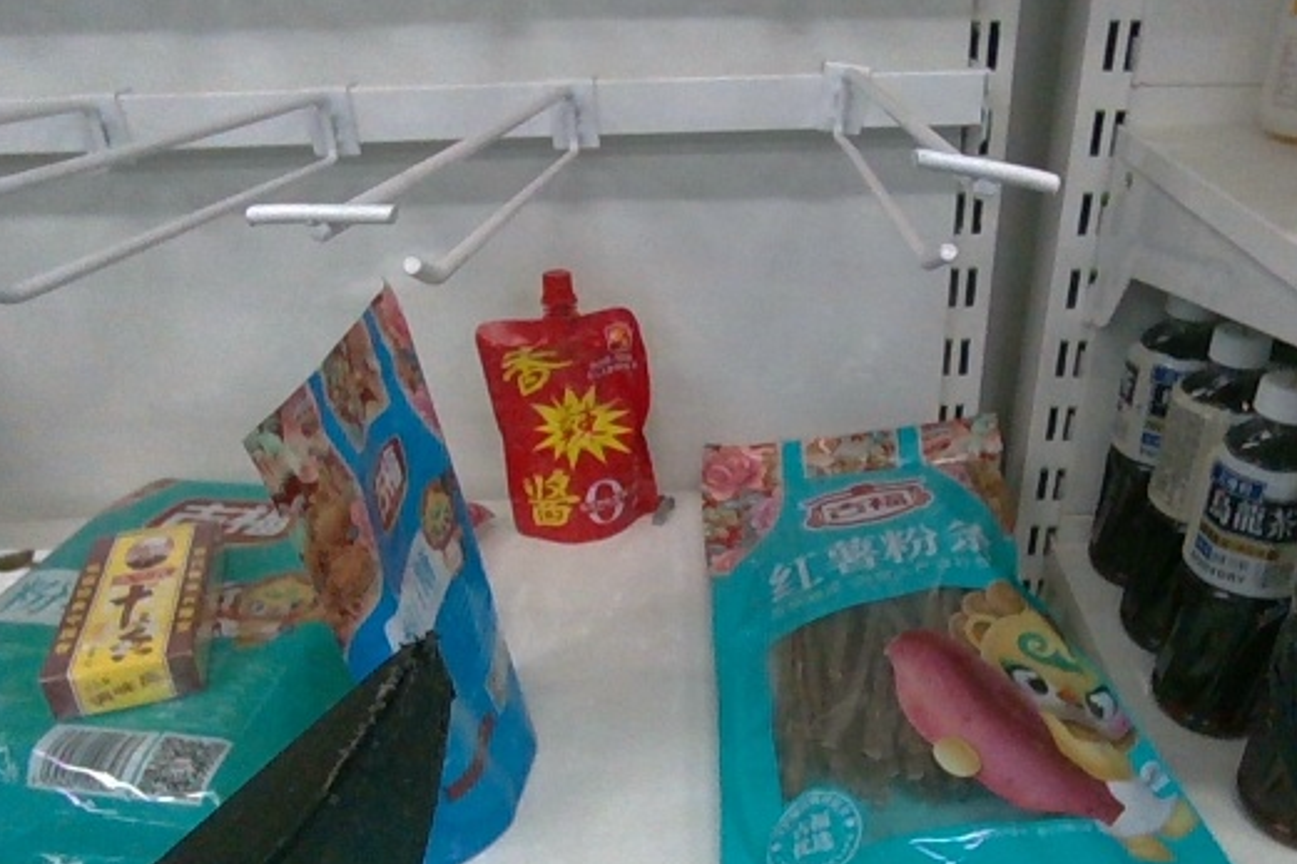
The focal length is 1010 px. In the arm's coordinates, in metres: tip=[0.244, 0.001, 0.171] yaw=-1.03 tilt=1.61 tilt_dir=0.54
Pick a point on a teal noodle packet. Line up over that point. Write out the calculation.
Teal noodle packet: pixel (944, 793)
Going straight down, the gripper lands: below the picture
Offset right in the picture ≈ 0.065 m
Offset up in the picture ≈ 0.219 m
Picture right, in the arm's axes = (cos(yaw), sin(yaw)) = (cos(-1.03), sin(-1.03)) = (0.515, -0.857)
Picture up, in the arm's axes = (-sin(yaw), cos(yaw)) = (0.857, 0.515)
Move = offset right * picture right + offset up * picture up = 0.065 * (0.515, -0.857) + 0.219 * (0.857, 0.515) = (0.221, 0.057) m
Goal = tip + move = (0.244, 0.001) + (0.221, 0.057) = (0.465, 0.058) m
Length of the move = sqrt(0.221^2 + 0.057^2) = 0.228 m
Lined up before moving (within 0.02 m)? 0.228 >= 0.02, so no
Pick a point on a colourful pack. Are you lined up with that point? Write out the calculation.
Colourful pack: pixel (352, 456)
Going straight down, the gripper lands: below the picture
Offset right in the picture ≈ -0.155 m
Offset up in the picture ≈ 0.243 m
Picture right, in the arm's axes = (cos(yaw), sin(yaw)) = (cos(-1.03), sin(-1.03)) = (0.515, -0.857)
Picture up, in the arm's axes = (-sin(yaw), cos(yaw)) = (0.857, 0.515)
Move = offset right * picture right + offset up * picture up = -0.155 * (0.515, -0.857) + 0.243 * (0.857, 0.515) = (0.128, 0.258) m
Goal = tip + move = (0.244, 0.001) + (0.128, 0.258) = (0.372, 0.259) m
Length of the move = sqrt(0.128^2 + 0.258^2) = 0.288 m
Lined up (within 0.02 m)? 0.288 >= 0.02, so no
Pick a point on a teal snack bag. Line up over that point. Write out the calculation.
Teal snack bag: pixel (80, 800)
Going straight down, the gripper lands: below the picture
Offset right in the picture ≈ -0.287 m
Offset up in the picture ≈ 0.217 m
Picture right, in the arm's axes = (cos(yaw), sin(yaw)) = (cos(-1.03), sin(-1.03)) = (0.515, -0.857)
Picture up, in the arm's axes = (-sin(yaw), cos(yaw)) = (0.857, 0.515)
Move = offset right * picture right + offset up * picture up = -0.287 * (0.515, -0.857) + 0.217 * (0.857, 0.515) = (0.038, 0.358) m
Goal = tip + move = (0.244, 0.001) + (0.038, 0.358) = (0.282, 0.359) m
Length of the move = sqrt(0.038^2 + 0.358^2) = 0.360 m
Lined up before moving (within 0.02 m)? 0.360 >= 0.02, so no
